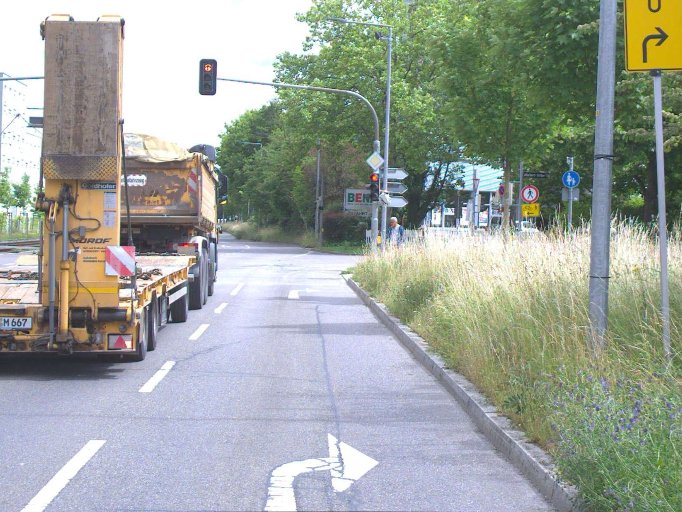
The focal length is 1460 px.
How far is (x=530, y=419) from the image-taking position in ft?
32.4

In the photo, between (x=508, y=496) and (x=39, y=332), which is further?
(x=39, y=332)

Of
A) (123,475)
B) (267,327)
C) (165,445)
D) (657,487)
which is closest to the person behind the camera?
(657,487)

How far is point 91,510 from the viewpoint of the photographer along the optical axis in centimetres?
792

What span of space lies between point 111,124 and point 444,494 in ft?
21.6

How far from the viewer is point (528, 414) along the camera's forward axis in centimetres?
989

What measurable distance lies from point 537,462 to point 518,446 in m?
0.80

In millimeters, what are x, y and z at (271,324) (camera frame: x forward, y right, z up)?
(22350, -1064, -1041)

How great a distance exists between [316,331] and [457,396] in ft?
25.6

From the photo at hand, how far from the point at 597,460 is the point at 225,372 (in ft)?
29.8

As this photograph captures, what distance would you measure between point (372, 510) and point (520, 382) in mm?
2153

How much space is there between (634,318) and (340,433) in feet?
12.0

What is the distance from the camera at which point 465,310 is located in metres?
16.3

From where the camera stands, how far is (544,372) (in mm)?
11274

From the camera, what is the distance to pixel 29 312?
46.1 ft

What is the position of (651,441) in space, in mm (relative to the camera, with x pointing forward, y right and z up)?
(6629, 1404, -833)

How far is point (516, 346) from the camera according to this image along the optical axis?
12.5 metres

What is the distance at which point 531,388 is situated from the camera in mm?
9857

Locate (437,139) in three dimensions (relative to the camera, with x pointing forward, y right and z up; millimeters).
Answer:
(75557, 4992, 5967)

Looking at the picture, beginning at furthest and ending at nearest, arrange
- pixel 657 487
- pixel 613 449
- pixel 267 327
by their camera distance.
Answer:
pixel 267 327
pixel 613 449
pixel 657 487

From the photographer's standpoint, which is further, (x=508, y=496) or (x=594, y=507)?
(x=508, y=496)

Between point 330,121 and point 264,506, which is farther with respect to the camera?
point 330,121

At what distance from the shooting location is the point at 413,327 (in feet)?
64.9
